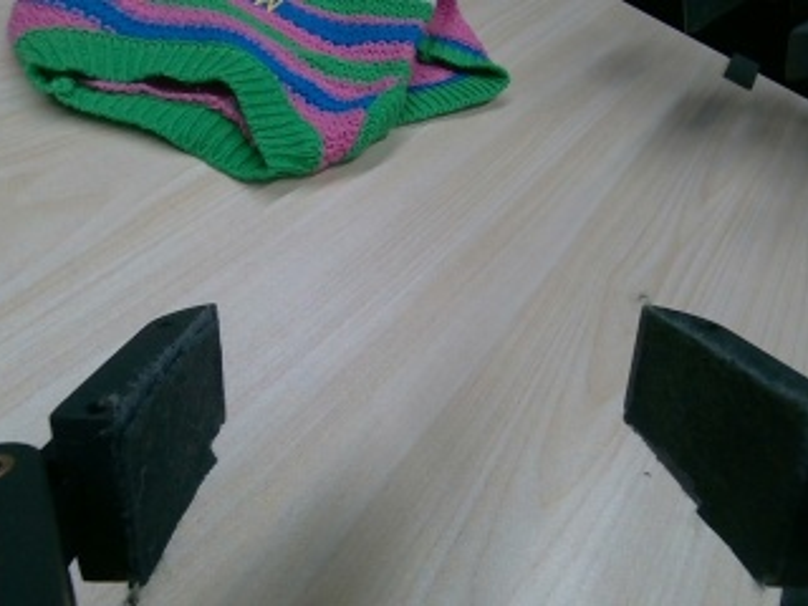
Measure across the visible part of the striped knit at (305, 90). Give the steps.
Real size ≈ 19.7 cm
Opposite edges: (46, 90), (498, 90)
Apparent size = 498 − 46 = 452 px
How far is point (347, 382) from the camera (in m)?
0.164
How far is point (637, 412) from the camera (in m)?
0.094
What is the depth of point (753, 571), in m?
0.070
